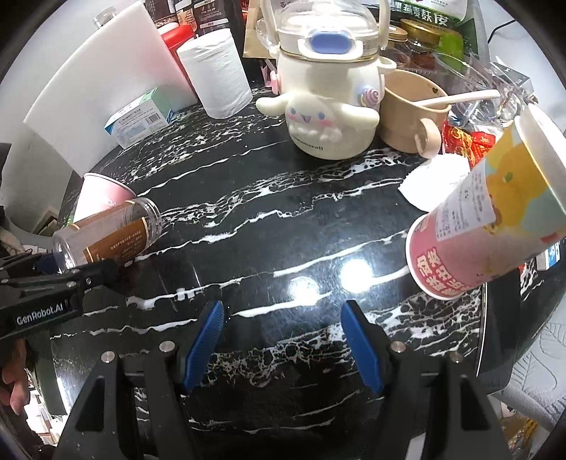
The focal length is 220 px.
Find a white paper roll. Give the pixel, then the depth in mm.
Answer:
[215, 74], 216 mm

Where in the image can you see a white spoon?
(459,97)

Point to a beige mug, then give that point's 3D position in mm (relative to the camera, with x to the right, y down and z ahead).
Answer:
[410,110], at (122, -128, 151)

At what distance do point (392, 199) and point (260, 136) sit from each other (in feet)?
0.588

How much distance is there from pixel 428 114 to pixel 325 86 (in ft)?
0.353

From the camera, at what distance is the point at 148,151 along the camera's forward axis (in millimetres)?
301

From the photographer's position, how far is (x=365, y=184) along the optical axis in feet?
0.689

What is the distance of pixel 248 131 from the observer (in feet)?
0.870

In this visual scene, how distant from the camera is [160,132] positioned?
0.315 m

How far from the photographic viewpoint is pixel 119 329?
203 mm

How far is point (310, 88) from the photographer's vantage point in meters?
0.132

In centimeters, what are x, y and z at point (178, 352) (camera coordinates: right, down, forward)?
(-4.1, 4.3, 7.1)

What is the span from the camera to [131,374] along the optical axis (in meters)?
0.059

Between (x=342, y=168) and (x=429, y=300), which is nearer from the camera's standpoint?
(x=429, y=300)

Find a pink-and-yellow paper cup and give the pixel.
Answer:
[487,219]

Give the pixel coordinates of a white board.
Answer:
(88, 81)

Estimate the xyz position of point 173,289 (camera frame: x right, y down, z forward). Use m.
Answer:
(-0.115, 0.049, 0.207)

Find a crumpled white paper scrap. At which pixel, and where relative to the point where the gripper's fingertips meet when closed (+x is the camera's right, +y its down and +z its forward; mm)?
(434, 177), offset (156, -105, 46)

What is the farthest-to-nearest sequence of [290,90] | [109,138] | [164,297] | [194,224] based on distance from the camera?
[109,138]
[194,224]
[164,297]
[290,90]

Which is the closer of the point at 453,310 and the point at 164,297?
the point at 453,310

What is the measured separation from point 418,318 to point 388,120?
0.199 metres

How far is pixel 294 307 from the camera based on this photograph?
18.3 cm

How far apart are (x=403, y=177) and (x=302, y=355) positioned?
0.681 ft
